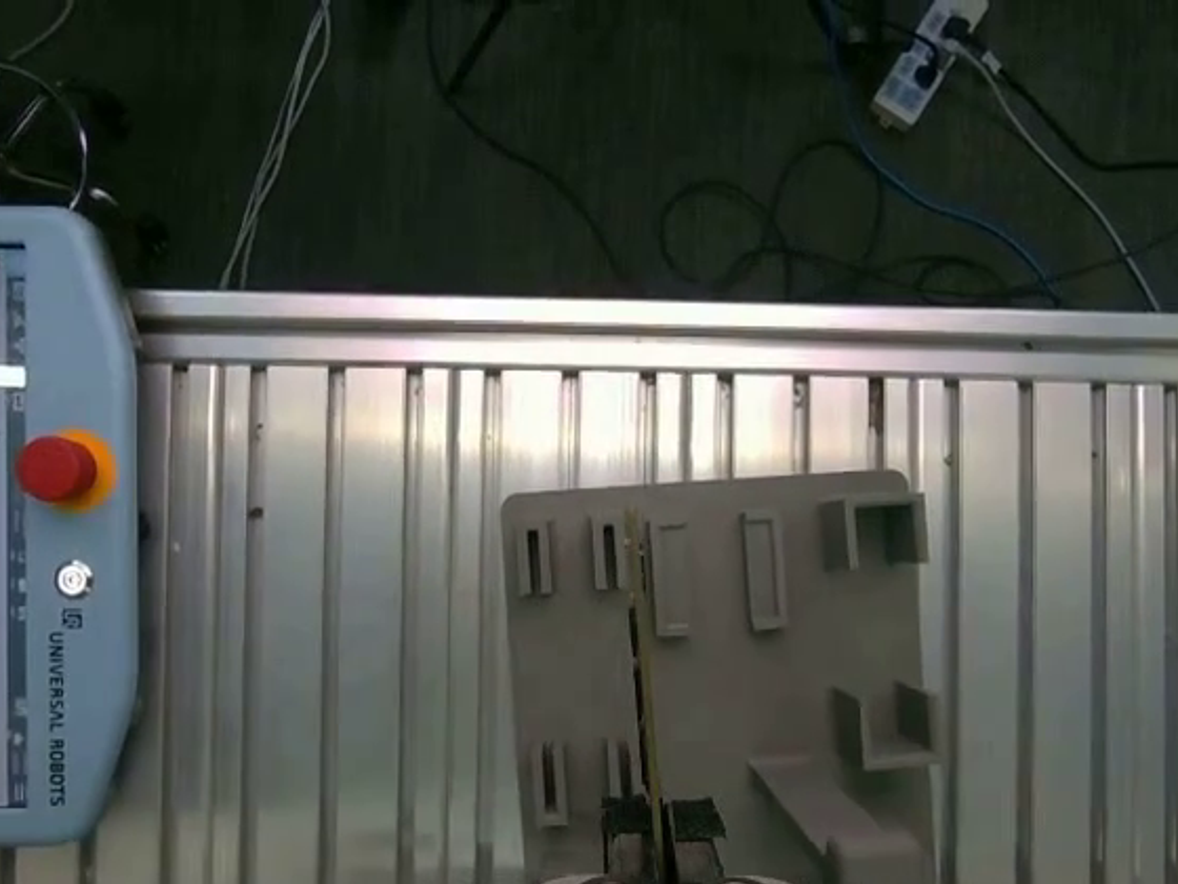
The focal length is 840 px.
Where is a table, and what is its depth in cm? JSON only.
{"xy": [356, 634], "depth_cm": 42.1}
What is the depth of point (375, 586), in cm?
42.3
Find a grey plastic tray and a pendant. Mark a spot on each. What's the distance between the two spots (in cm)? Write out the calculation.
Grey plastic tray: pixel (777, 693), depth: about 41.9 cm
Pendant: pixel (22, 634), depth: about 38.2 cm
Difference across the image: about 35.9 cm
Depth difference = 41.9 - 38.2 = 3.7 cm
Straight-line distance = sqrt(difference across the image^2 + depth difference^2) = sqrt(35.9^2 + 3.7^2) = 36.1 cm
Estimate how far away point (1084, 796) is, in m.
0.429
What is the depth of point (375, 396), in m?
0.426
